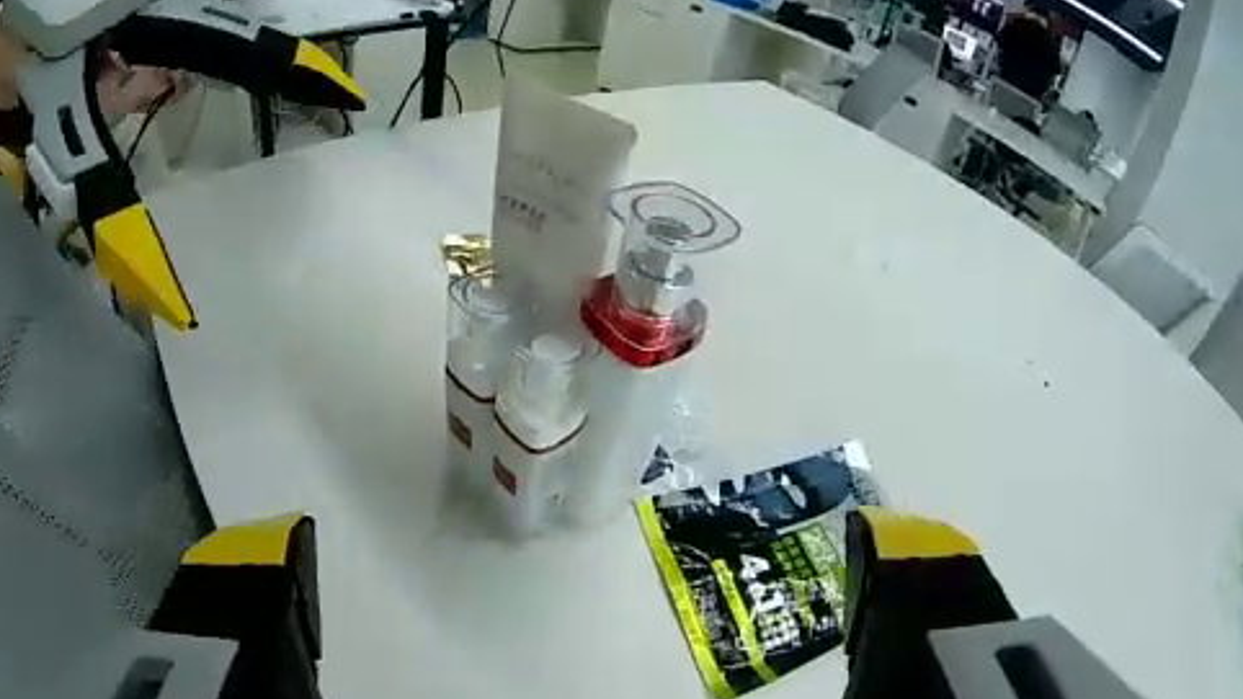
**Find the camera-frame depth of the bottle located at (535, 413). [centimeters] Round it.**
about 19cm

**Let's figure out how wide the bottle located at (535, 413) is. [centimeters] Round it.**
about 3cm

